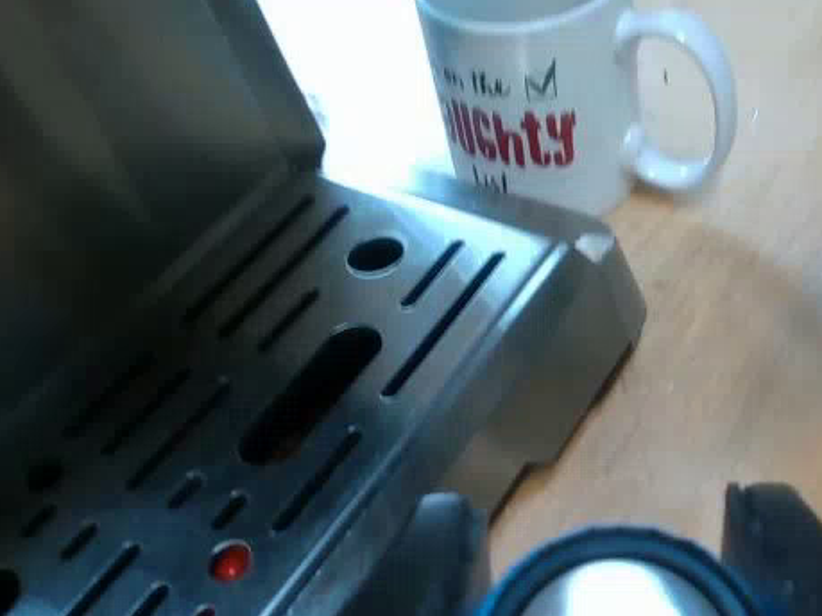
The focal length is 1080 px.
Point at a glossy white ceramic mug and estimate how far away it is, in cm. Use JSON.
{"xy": [523, 58], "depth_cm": 38.2}
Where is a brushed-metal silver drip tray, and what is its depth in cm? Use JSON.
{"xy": [559, 301], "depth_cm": 33.8}
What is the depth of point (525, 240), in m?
0.35
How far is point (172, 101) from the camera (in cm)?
34.4
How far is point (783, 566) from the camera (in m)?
0.10
